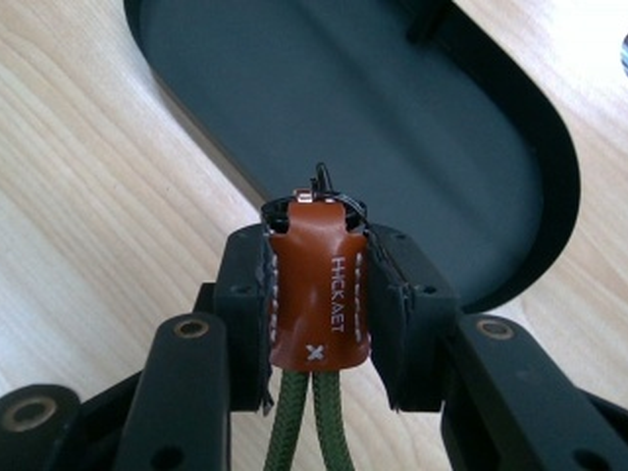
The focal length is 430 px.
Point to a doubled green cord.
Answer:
(289, 415)

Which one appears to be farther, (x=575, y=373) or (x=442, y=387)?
(x=575, y=373)

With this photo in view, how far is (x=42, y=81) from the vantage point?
24.7cm

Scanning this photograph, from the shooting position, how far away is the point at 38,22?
252 millimetres

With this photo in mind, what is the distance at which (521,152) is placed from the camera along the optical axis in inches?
10.78

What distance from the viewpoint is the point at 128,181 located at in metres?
0.25

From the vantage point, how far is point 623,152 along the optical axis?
0.934 ft

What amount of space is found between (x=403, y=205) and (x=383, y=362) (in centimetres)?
18.6

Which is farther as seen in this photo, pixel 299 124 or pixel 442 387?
pixel 299 124

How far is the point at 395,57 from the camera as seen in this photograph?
273 millimetres

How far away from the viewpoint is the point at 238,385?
76 millimetres

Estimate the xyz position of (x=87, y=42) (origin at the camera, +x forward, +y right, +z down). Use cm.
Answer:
(25.4, -14.1, -12.1)

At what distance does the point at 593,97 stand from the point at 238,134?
0.23 m

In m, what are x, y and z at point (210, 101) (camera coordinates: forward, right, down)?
(0.257, -0.063, -0.082)

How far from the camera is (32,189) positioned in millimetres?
239

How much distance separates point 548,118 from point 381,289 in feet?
0.72

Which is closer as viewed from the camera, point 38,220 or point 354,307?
point 354,307

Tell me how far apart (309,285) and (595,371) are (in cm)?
24.8
